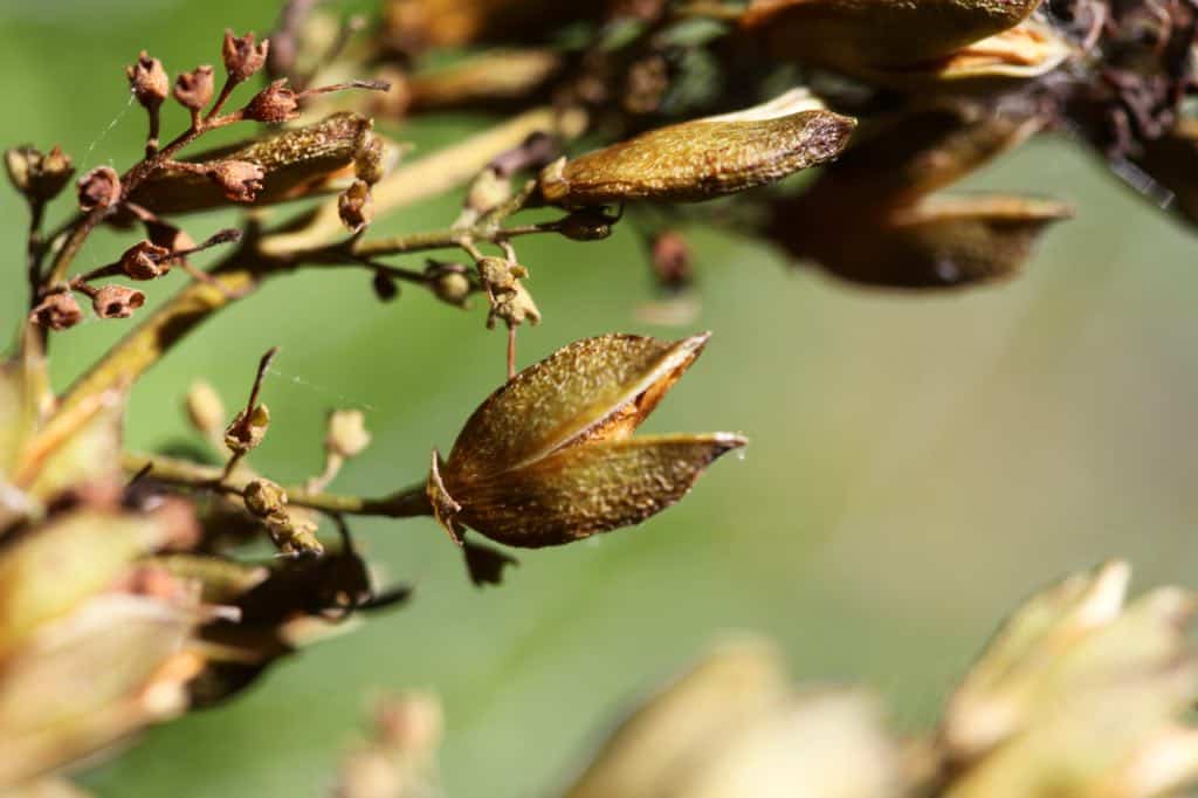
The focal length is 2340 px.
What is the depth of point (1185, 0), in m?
0.112
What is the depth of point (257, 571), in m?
0.099
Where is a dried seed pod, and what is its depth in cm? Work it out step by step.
Position in the image: (703, 157)
Endpoints: (541, 188), (854, 123)
Size in pixels = √((854 − 541)² + (188 − 123)²) = 320 px
Actual size ≈ 1.4 cm
Depth = focal length × actual size / size in pixels = 2340 × 1.4 / 320 = 10.2 cm
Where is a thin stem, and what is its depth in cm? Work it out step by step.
Position in the image: (296, 494)
Endpoints: (121, 465), (431, 510)
Size in pixels = √((431 − 121)² + (510 − 465)²) = 313 px
Actual size ≈ 1.3 cm
Depth = focal length × actual size / size in pixels = 2340 × 1.3 / 313 = 9.7 cm
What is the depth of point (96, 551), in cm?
8.2
